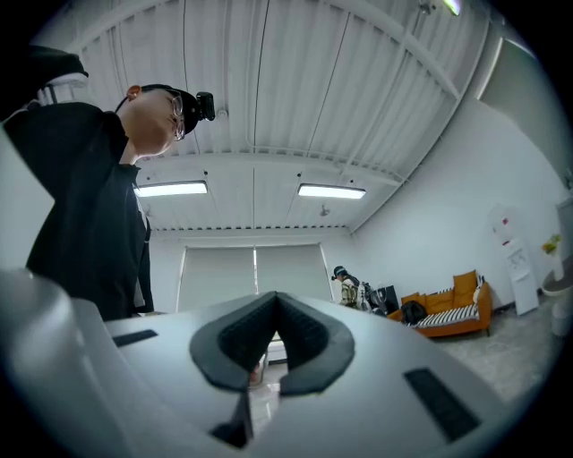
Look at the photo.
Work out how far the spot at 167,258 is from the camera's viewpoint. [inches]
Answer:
105 in
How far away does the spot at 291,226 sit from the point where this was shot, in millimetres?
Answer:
3420 mm
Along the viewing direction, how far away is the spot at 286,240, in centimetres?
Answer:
337 cm
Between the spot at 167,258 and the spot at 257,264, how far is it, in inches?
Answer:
88 in
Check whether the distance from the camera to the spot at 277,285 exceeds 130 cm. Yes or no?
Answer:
yes
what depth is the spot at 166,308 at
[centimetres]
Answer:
215 cm
